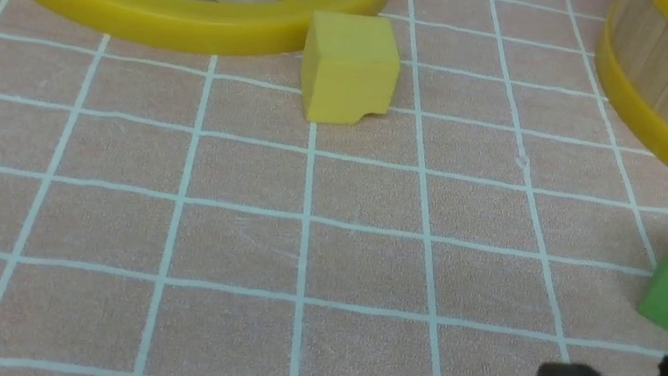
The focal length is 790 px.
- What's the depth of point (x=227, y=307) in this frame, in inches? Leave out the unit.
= 11.0
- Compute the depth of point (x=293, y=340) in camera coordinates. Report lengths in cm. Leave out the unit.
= 27.5
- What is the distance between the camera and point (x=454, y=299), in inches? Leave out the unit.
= 12.0
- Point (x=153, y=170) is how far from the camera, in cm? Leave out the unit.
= 32.2
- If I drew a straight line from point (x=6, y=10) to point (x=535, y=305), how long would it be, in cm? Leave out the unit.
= 27.7
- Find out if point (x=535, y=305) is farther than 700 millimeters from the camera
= No
